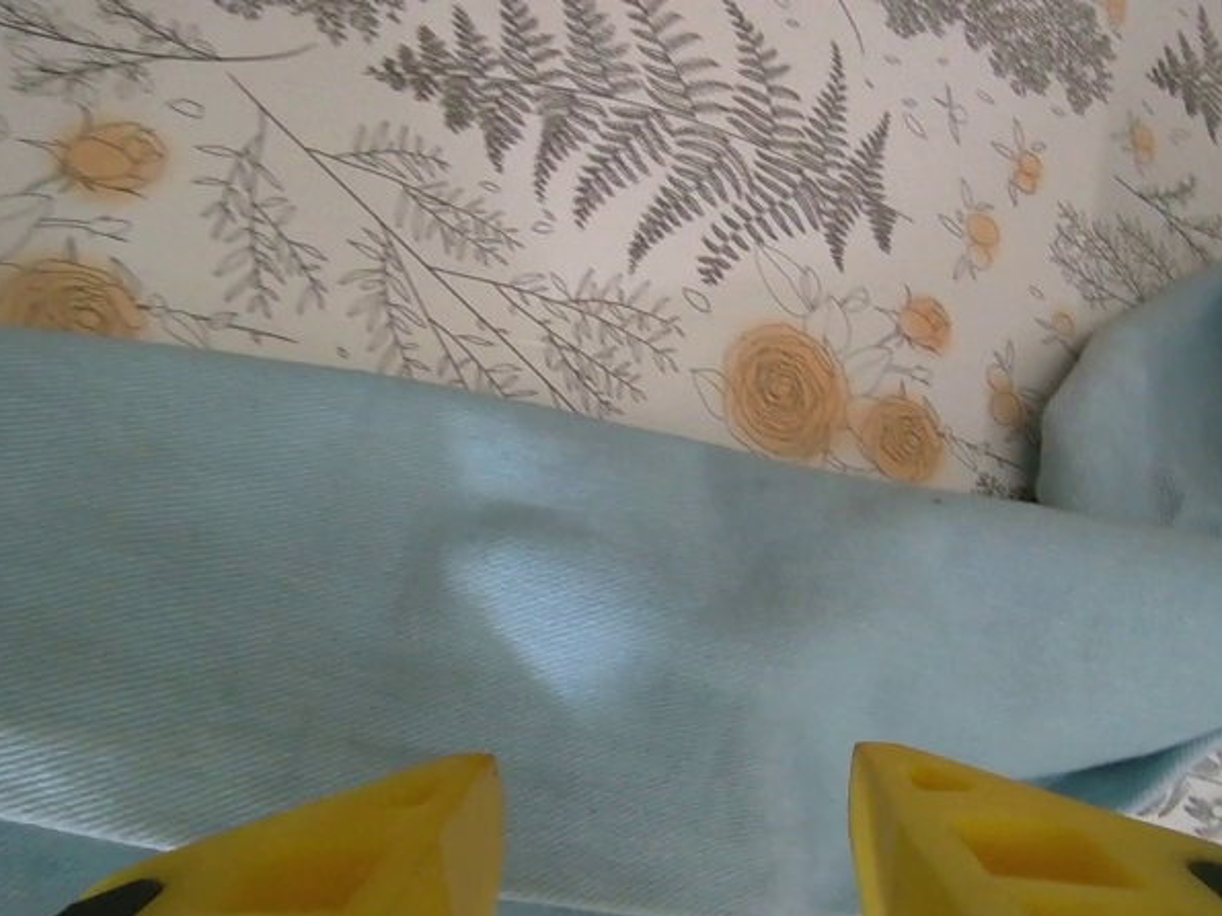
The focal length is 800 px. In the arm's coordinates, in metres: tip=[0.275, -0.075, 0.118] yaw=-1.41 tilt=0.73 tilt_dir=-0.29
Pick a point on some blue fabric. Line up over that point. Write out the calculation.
Blue fabric: pixel (218, 682)
Where the gripper would land: (509, 721)
Gap right in the picture ~ -0.061 m
Gap up in the picture ~ 0.011 m
Picture right, in the arm's axes = (cos(yaw), sin(yaw)) = (cos(-1.41), sin(-1.41)) = (0.160, -0.987)
Picture up, in the arm's axes = (-sin(yaw), cos(yaw)) = (0.987, 0.160)
Move = gap right * picture right + gap up * picture up = -0.061 * (0.160, -0.987) + 0.011 * (0.987, 0.160) = (0.001, 0.062) m
Goal = tip + move = (0.275, -0.075) + (0.001, 0.062) = (0.276, -0.013) m
Length of the move = sqrt(0.001**2 + 0.062**2) = 0.062 m
Lined up to begin with (within 0.02 m)? 0.062 >= 0.02, so no
